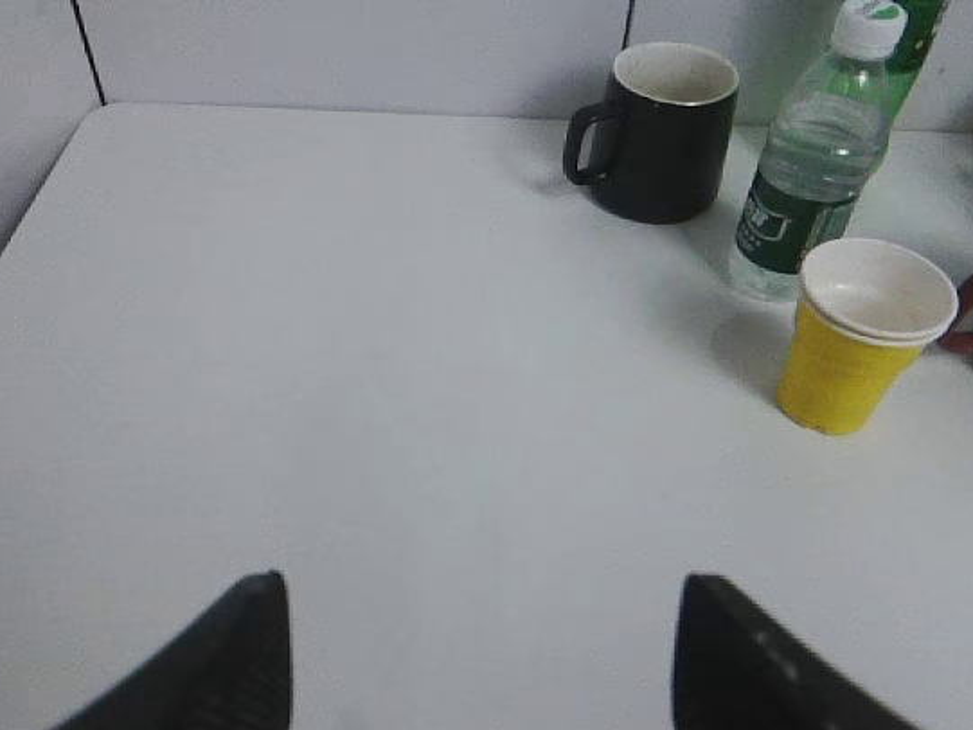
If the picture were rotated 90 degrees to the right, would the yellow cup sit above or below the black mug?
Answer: Below.
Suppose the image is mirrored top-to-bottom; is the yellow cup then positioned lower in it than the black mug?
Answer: No.
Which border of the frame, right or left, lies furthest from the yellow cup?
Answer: Left.
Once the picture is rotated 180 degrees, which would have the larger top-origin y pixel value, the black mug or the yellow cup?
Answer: The black mug.
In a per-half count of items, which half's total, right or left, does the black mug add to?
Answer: Right.
